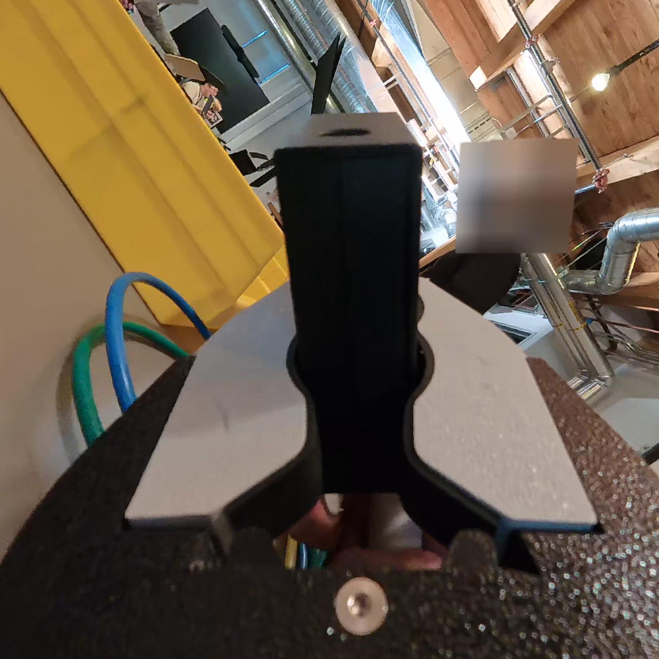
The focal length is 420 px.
the spot at pixel 112,360 observed depth (inches) = 6.8
Euclidean distance the spot at pixel 589,118 to the spot at pixel 372,435 (inches) = 166.3
the spot at pixel 136,244 camera range (inches) = 11.7
more distant: the spot at pixel 372,435 or the spot at pixel 589,118 = spot at pixel 589,118
the spot at pixel 518,357 depth (from camera) (inches) = 3.5
the spot at pixel 88,91 distance from lens (inches) = 11.7
line length the spot at pixel 112,360 to the spot at pixel 518,357 (inches) = 5.9
